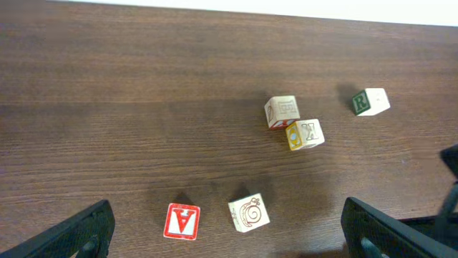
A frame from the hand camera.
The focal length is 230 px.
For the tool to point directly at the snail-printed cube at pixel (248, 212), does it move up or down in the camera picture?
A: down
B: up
A: down
